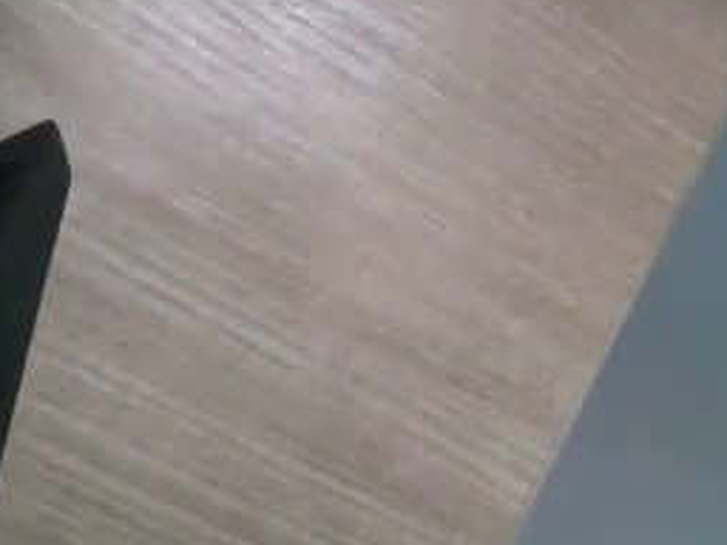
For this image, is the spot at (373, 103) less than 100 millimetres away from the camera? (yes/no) No
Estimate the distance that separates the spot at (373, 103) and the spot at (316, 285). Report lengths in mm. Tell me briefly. Around 53 millimetres, point to point.
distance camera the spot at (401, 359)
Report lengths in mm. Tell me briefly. 267 millimetres from the camera.
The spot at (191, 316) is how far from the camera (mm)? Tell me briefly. About 249 millimetres.
